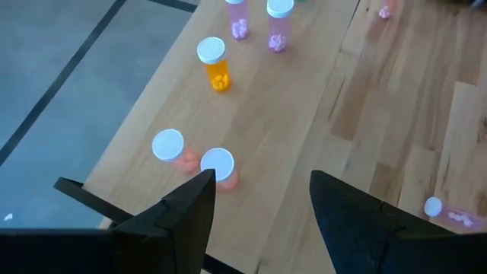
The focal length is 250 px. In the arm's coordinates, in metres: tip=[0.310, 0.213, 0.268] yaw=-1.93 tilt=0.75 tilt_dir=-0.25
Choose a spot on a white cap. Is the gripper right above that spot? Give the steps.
White cap: at (217, 160)
Going straight down, the gripper lands at: (270, 212)
Gap right in the picture ≈ -0.040 m
Gap up in the picture ≈ 0.034 m
Picture right, in the arm's axes = (cos(yaw), sin(yaw)) = (cos(-1.93), sin(-1.93)) = (-0.352, -0.936)
Picture up, in the arm's axes = (-sin(yaw), cos(yaw)) = (0.936, -0.352)
Move = gap right * picture right + gap up * picture up = -0.040 * (-0.352, -0.936) + 0.034 * (0.936, -0.352) = (0.046, 0.025) m
Goal = tip + move = (0.310, 0.213) + (0.046, 0.025) = (0.356, 0.238) m
Distance to move = sqrt(0.046^2 + 0.025^2) = 0.052 m
Lined up (within 0.02 m)? 0.052 >= 0.02, so no
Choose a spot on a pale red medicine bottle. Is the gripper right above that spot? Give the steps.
Pale red medicine bottle: at (170, 151)
Going straight down, the gripper lands at: (270, 212)
Gap right in the picture ≈ -0.078 m
Gap up in the picture ≈ 0.042 m
Picture right, in the arm's axes = (cos(yaw), sin(yaw)) = (cos(-1.93), sin(-1.93)) = (-0.352, -0.936)
Picture up, in the arm's axes = (-sin(yaw), cos(yaw)) = (0.936, -0.352)
Move = gap right * picture right + gap up * picture up = -0.078 * (-0.352, -0.936) + 0.042 * (0.936, -0.352) = (0.067, 0.058) m
Goal = tip + move = (0.310, 0.213) + (0.067, 0.058) = (0.377, 0.271) m
Distance to move = sqrt(0.067^2 + 0.058^2) = 0.089 m
Lined up (within 0.02 m)? 0.089 >= 0.02, so no
